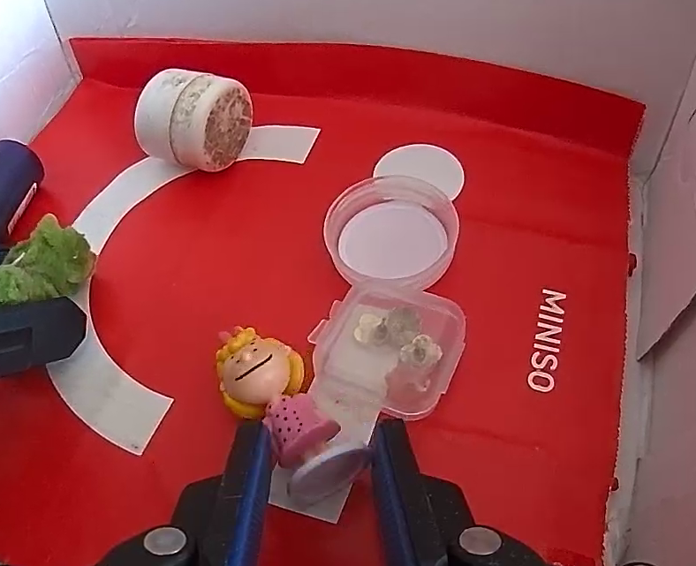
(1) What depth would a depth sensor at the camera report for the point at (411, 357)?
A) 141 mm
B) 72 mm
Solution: A)
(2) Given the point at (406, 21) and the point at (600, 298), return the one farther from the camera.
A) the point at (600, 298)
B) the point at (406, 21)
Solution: B)
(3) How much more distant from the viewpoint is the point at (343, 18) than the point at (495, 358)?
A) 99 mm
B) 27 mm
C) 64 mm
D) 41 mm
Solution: D)
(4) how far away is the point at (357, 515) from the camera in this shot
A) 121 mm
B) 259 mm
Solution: A)
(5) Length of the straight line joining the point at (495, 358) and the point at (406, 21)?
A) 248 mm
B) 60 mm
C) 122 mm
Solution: C)
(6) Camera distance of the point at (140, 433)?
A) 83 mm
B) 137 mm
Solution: B)
